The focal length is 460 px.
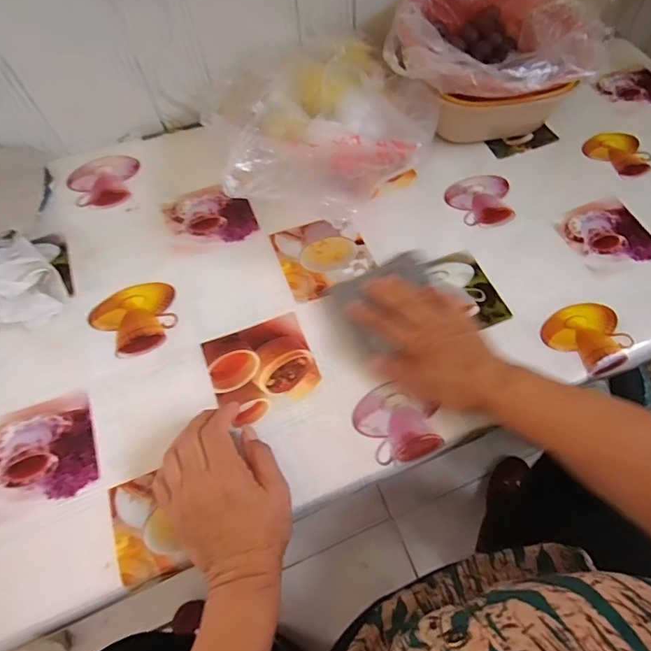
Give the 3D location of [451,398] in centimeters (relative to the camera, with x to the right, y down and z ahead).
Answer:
(11.1, 6.2, 39.7)

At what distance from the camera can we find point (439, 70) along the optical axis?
47.0 cm

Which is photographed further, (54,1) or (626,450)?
(54,1)

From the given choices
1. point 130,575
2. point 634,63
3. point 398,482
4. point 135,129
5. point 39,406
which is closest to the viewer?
point 130,575

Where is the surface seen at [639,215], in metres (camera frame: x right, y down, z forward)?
(0.378, -0.133, 0.520)

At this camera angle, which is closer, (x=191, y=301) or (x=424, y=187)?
(x=191, y=301)

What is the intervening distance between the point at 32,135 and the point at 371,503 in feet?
2.54

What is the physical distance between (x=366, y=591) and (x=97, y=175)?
2.573 feet

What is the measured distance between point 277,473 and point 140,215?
0.35 metres

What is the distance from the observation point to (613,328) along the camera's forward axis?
0.45 metres

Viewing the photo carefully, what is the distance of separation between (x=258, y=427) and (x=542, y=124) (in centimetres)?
53.7

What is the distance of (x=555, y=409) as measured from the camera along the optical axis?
338mm

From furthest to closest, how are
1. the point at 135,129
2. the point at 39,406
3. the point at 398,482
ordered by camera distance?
the point at 398,482 > the point at 135,129 > the point at 39,406

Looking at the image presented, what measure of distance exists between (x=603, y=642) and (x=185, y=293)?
445mm

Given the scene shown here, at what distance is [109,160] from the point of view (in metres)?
0.60

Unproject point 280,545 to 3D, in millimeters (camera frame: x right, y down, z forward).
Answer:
(-33, 169, 372)

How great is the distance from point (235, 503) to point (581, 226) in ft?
1.54

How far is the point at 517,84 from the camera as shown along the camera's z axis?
18.02 inches

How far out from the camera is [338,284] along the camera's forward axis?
19.46 inches

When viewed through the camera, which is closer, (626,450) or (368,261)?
(626,450)

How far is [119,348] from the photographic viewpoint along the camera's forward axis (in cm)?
48.5

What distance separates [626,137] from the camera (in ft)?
1.92

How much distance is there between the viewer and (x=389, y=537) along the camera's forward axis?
861 millimetres
